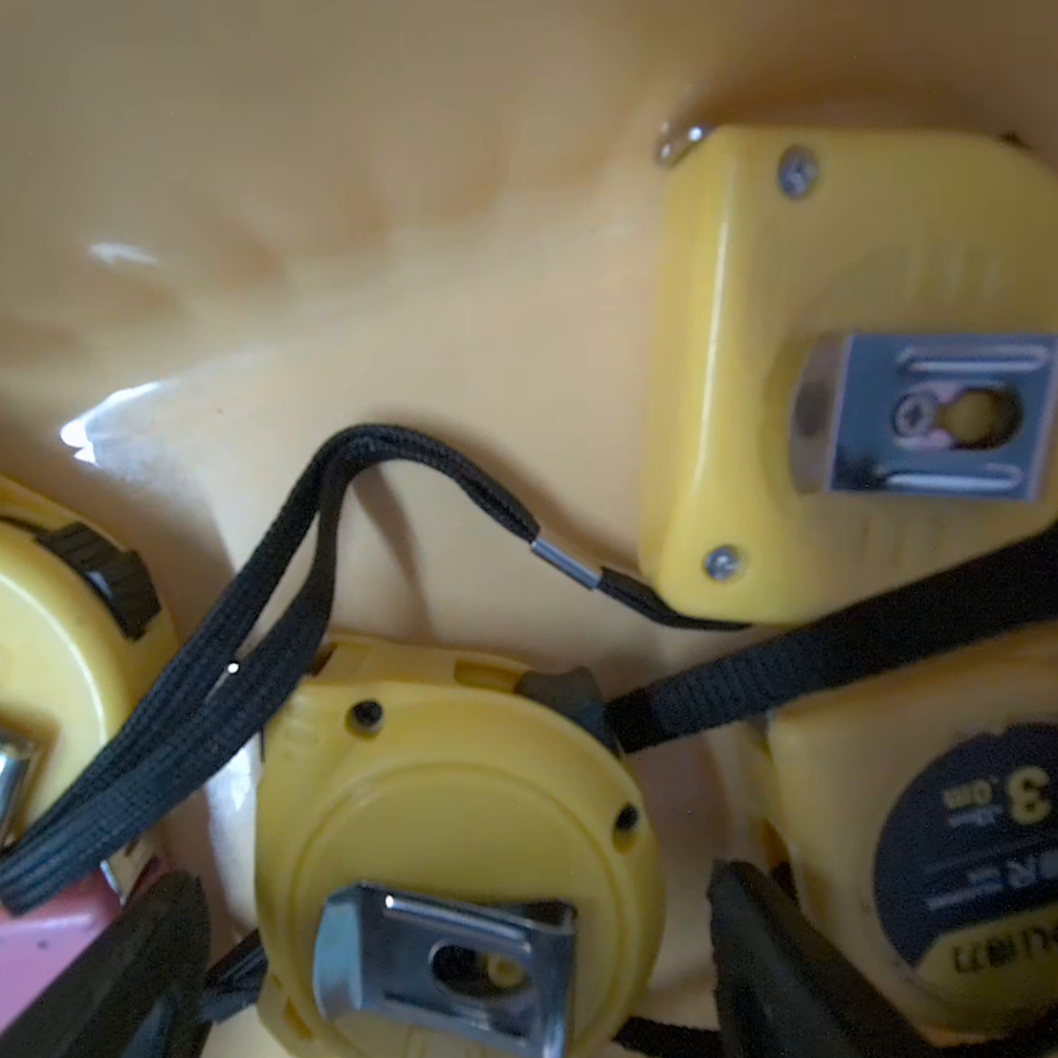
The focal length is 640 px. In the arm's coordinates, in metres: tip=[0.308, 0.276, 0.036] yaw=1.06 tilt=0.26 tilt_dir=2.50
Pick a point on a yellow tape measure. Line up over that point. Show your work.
Yellow tape measure: pixel (440, 776)
Where the gripper would land: (456, 925)
Offset right in the picture ≈ -0.003 m
Offset up in the picture ≈ 0.026 m
Picture right, in the arm's axes = (cos(yaw), sin(yaw)) = (cos(1.06), sin(1.06)) = (0.489, 0.872)
Picture up, in the arm's axes = (-sin(yaw), cos(yaw)) = (-0.872, 0.489)
Move = offset right × picture right + offset up × picture up = -0.003 × (0.489, 0.872) + 0.026 × (-0.872, 0.489) = (-0.024, 0.010) m
Goal = tip + move = (0.308, 0.276) + (-0.024, 0.010) = (0.284, 0.286) m
Length of the move = √((-0.024)² + 0.010²) = 0.026 m
Lined up to begin with (within 0.02 m)? 0.026 ≥ 0.02, so no
